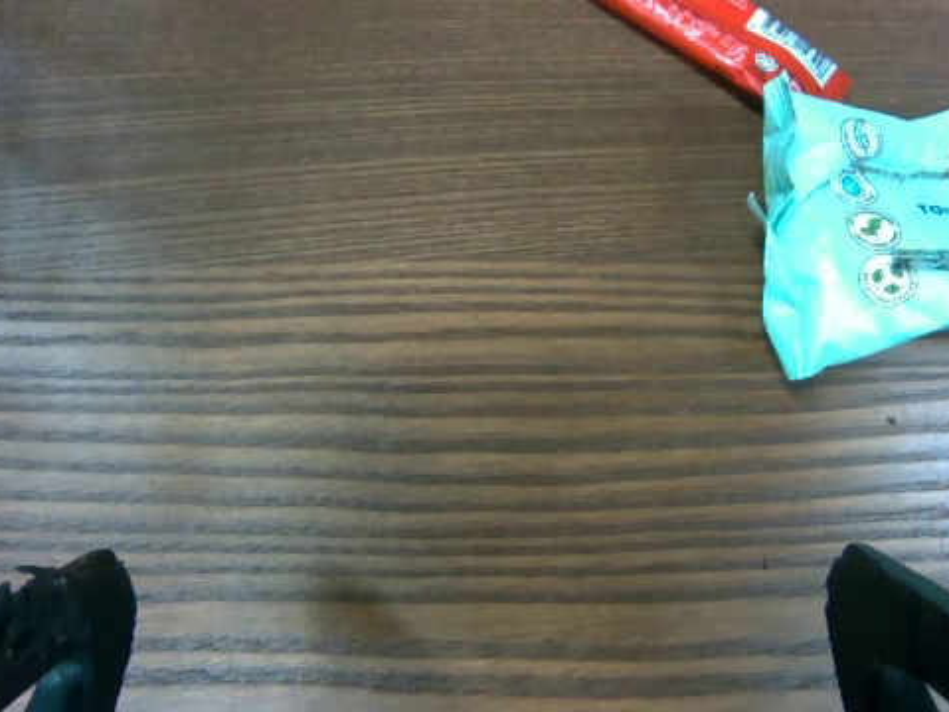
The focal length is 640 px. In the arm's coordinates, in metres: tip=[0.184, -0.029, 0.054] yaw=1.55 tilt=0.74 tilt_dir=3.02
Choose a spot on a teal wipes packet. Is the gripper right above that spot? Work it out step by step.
Teal wipes packet: at (944, 218)
Where the gripper would land: (466, 567)
Error right in the image: about 0.127 m
Error up in the image: about 0.092 m
Image right, in the arm's axes = (cos(yaw), sin(yaw)) = (cos(1.55), sin(1.55)) = (0.021, 1.000)
Image up, in the arm's axes = (-sin(yaw), cos(yaw)) = (-1.000, 0.021)
Move = error right * image right + error up * image up = 0.127 * (0.021, 1.000) + 0.092 * (-1.000, 0.021) = (-0.089, 0.129) m
Goal = tip + move = (0.184, -0.029) + (-0.089, 0.129) = (0.095, 0.100) m
Length of the move = sqrt((-0.089)^2 + 0.129^2) = 0.157 m
Lined up (within 0.02 m)? 0.157 >= 0.02, so no
